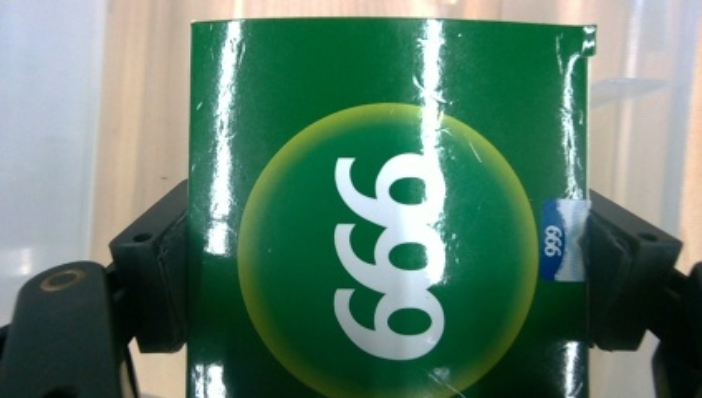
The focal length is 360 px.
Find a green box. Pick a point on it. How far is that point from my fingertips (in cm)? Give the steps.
Where the fingertips would meet: at (383, 205), depth ≈ 11.2 cm
Green box: at (388, 188), depth ≈ 7.3 cm
Ahead = object depth - fingertip depth = 7.3 - 11.2 = -3.9 cm
Right of the fingertips ≈ -0.2 cm
Down from the fingertips ≈ -0.4 cm
Straight-line distance = sqrt(ahead^2 + right^2 + down^2) = sqrt((-3.9)^2 + (-0.2)^2 + (-0.4)^2) = 3.9 cm
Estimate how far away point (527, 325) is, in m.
0.075
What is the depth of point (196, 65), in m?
0.073
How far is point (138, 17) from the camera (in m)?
0.184
